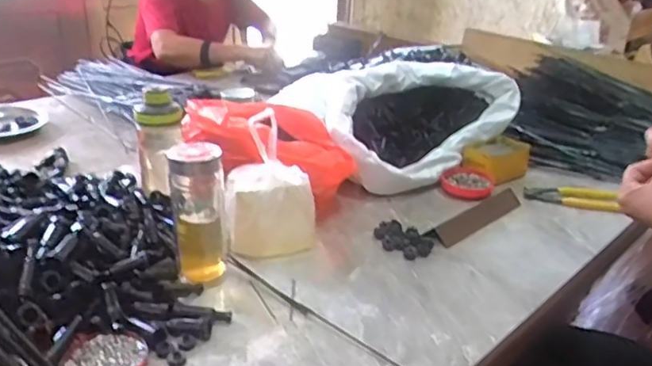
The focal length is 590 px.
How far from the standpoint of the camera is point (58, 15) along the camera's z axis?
2023 millimetres

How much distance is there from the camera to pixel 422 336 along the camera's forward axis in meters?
0.673

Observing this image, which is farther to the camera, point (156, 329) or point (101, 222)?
point (101, 222)

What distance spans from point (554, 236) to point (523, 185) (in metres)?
0.153

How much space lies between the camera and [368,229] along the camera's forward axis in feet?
2.921

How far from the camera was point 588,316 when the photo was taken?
53.97 inches

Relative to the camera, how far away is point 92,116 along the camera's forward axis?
1.292 m

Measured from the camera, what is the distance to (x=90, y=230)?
0.721m

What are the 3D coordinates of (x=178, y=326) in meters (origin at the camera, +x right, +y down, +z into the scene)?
(-0.162, 0.158, 0.653)

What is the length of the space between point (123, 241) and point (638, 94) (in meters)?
0.944

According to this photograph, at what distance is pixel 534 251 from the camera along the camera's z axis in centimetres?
87.8

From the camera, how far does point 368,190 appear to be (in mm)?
987

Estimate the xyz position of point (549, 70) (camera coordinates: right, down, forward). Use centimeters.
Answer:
(47.7, -24.0, 126.6)

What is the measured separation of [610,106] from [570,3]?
1679mm

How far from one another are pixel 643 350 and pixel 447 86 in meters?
0.555

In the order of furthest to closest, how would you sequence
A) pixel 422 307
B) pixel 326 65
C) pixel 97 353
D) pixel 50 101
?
pixel 326 65 → pixel 50 101 → pixel 422 307 → pixel 97 353

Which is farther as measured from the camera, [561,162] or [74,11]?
[74,11]

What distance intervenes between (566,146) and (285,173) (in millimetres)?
615

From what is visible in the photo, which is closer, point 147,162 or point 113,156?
point 147,162

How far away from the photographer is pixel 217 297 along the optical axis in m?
0.743

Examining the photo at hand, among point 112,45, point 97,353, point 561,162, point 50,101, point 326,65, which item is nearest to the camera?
point 97,353

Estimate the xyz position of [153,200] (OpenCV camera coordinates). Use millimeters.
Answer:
(-257, 27, 885)

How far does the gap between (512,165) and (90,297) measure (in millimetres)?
772
